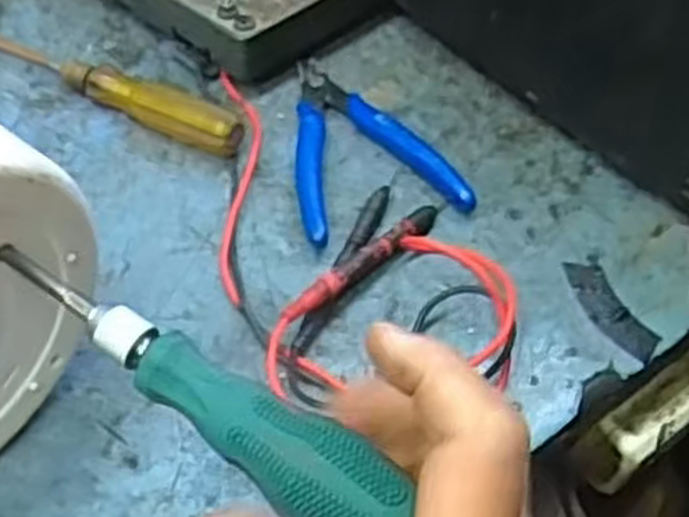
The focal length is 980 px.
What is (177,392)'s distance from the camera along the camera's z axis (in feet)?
0.94

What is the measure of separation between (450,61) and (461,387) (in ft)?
1.04

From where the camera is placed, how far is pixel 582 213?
469 mm

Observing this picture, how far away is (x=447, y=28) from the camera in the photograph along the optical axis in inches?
20.66

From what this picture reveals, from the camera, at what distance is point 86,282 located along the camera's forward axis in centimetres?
36.2

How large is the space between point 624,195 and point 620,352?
0.09 metres

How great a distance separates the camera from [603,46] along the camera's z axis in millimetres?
447

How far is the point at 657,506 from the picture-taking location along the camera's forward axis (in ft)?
3.52

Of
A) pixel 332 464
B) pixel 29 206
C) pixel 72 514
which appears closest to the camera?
pixel 332 464

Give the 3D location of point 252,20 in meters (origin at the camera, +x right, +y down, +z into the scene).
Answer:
(-0.046, -0.117, 0.481)

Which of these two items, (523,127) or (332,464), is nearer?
(332,464)

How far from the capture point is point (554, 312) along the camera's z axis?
0.43 metres

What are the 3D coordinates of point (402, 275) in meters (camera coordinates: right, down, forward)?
(0.026, 0.008, 0.441)

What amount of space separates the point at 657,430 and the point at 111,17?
36.2cm

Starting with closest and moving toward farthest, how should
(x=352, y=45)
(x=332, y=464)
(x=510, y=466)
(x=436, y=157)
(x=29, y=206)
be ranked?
(x=510, y=466) → (x=332, y=464) → (x=29, y=206) → (x=436, y=157) → (x=352, y=45)

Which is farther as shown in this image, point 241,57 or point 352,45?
point 352,45

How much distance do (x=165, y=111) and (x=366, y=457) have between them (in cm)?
25.9

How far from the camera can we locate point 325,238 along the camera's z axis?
1.467 feet

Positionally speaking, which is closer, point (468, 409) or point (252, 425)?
point (468, 409)

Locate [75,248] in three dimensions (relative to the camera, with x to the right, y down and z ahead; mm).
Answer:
(-96, -4, 346)

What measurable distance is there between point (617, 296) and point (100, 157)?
253 mm

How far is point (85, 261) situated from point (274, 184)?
140 mm

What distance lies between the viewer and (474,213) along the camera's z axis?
468 millimetres
